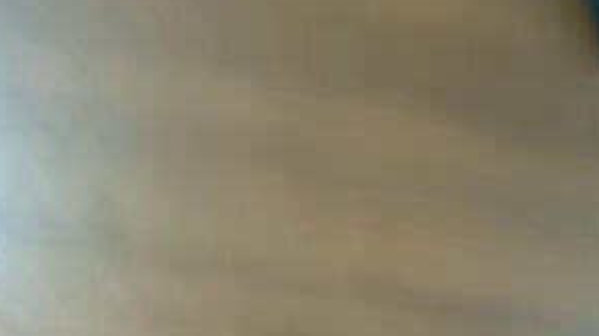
Checking: how far is the point at <225, 161> from my camera right now?
Options: 590 millimetres | 328 millimetres | 101 millimetres | 182 millimetres
328 millimetres
What's the distance to the point at <84, 68> from the camera position?
Options: 190 millimetres | 332 millimetres
332 millimetres
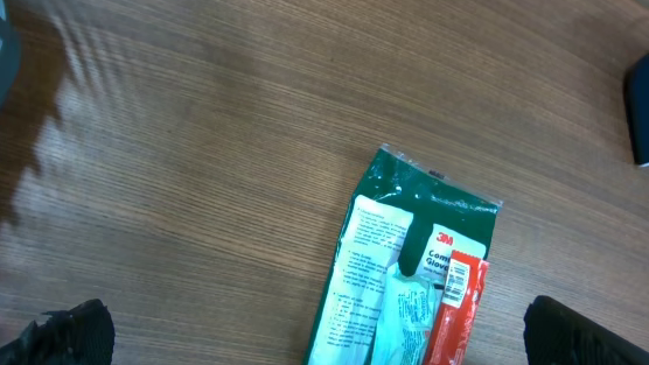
Checking: how far is the point at <86, 232> from my camera right now?
Options: 2490 millimetres | 551 millimetres | 259 millimetres | 1171 millimetres
259 millimetres
What's the distance to the point at <626, 350> from the camera position?
Options: 18 millimetres | 28 millimetres | 66 millimetres | 43 millimetres
66 millimetres
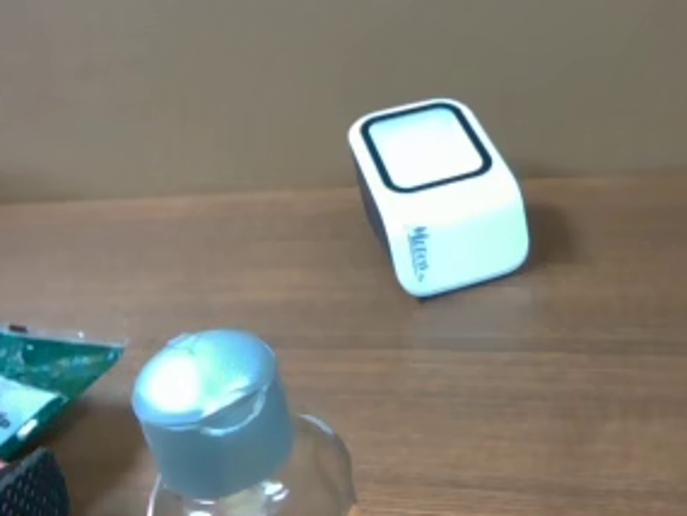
Checking: how far is the point at <355, 218> from my camera right now?
Options: 368 millimetres | 618 millimetres | 1037 millimetres | 219 millimetres
618 millimetres
What's the distance to the point at <22, 382> from the camera position?
Options: 831 millimetres | 211 millimetres | 419 millimetres | 1648 millimetres
419 millimetres
